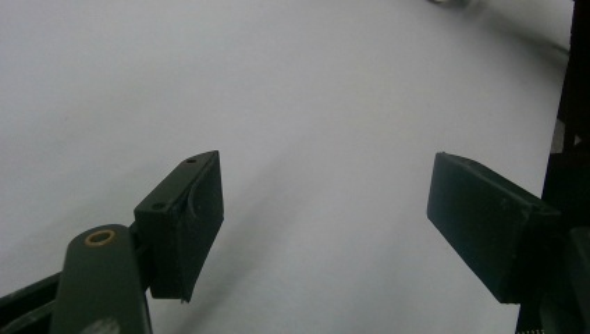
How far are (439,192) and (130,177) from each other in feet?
0.436

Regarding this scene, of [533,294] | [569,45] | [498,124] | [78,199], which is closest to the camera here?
[533,294]

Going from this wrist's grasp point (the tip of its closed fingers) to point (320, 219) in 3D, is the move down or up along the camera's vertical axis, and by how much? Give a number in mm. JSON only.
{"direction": "down", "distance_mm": 26}

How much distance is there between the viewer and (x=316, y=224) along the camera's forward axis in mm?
160

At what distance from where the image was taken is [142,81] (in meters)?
0.168

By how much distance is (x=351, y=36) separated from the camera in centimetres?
24.1

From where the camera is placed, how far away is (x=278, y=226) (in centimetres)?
15.3

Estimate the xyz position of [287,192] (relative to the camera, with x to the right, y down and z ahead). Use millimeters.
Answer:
(-4, 14, 163)

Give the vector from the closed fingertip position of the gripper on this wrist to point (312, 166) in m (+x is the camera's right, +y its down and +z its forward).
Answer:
(0.000, -0.002, 0.063)

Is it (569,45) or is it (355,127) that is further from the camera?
(569,45)

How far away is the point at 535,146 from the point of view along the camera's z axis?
0.809ft

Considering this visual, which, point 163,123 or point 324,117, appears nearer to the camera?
point 163,123

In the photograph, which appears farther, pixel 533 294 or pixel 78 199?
pixel 78 199

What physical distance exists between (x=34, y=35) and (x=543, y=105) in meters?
0.390

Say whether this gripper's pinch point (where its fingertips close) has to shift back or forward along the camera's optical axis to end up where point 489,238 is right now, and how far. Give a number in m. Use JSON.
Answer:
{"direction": "back", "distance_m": 0.034}

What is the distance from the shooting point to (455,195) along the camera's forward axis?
90mm

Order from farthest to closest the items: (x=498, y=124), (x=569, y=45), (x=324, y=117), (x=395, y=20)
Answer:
(x=569, y=45)
(x=395, y=20)
(x=498, y=124)
(x=324, y=117)

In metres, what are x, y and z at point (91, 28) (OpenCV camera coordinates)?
(-0.118, -0.081, 0.174)

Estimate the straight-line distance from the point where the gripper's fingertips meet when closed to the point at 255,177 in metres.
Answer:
0.059

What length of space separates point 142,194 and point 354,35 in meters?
0.196

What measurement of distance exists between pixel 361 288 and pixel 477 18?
0.317m

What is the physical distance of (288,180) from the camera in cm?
16.6

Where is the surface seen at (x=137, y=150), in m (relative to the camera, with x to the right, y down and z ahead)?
(-0.078, -0.008, 0.149)

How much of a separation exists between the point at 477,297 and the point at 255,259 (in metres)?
0.128

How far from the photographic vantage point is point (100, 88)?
0.521 ft

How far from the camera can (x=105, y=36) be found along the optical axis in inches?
6.84

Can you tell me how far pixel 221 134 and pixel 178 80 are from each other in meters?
0.043
